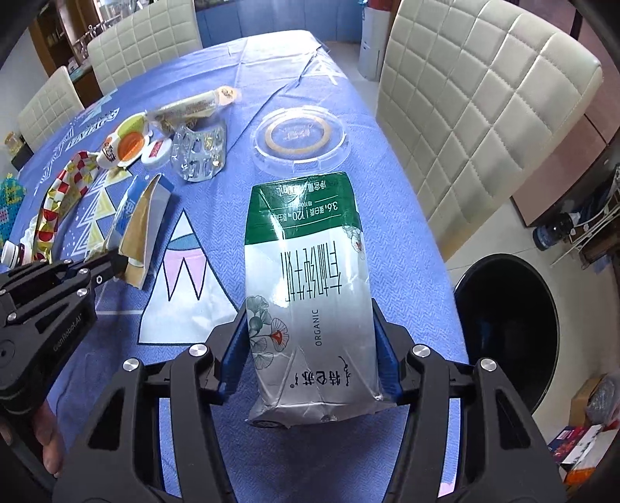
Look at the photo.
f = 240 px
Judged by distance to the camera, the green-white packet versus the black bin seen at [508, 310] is closer.
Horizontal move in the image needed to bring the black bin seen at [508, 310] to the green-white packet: left.
